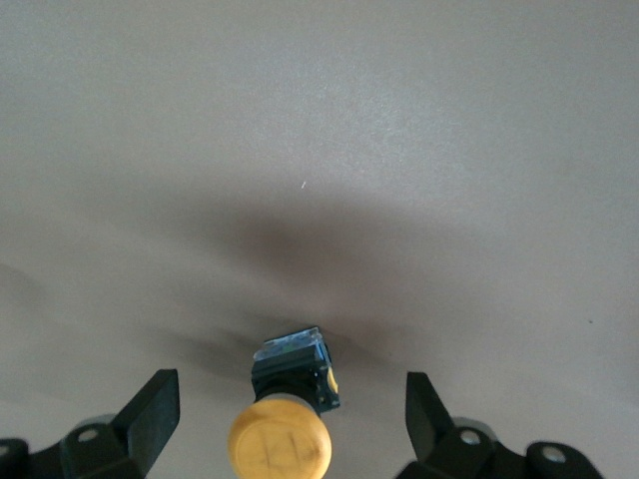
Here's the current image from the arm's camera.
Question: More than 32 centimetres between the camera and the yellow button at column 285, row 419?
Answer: No

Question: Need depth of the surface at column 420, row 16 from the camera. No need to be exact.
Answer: Estimated at 19 centimetres.

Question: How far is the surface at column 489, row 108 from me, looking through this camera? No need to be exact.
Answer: Estimated at 19 centimetres.

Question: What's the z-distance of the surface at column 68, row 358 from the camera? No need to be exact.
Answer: The camera is 22 centimetres from the surface at column 68, row 358.

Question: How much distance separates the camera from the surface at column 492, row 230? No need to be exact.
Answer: The surface at column 492, row 230 sits about 20 centimetres away.

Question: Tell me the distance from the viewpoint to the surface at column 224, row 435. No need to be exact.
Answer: I'd estimate 23 centimetres.

